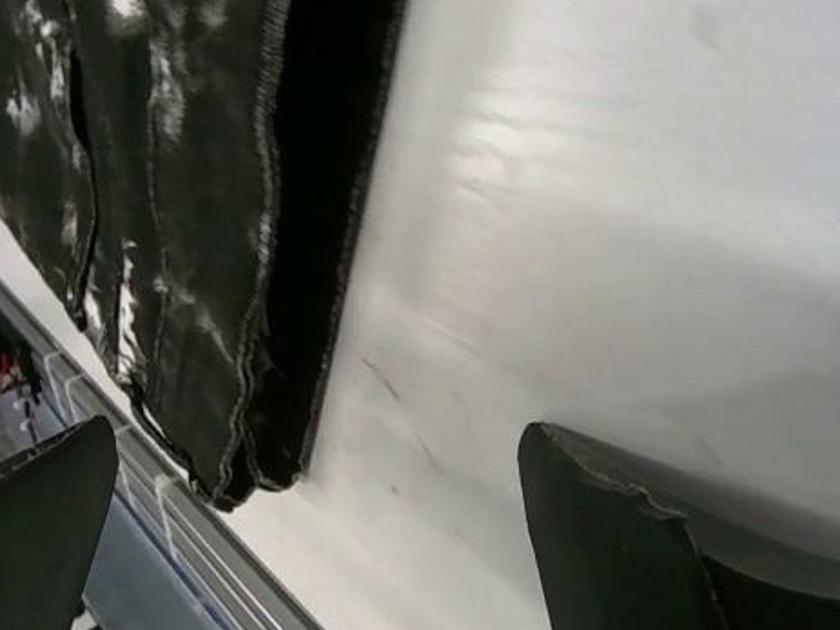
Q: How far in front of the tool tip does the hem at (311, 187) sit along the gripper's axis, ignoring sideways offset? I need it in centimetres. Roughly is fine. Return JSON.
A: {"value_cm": 5}
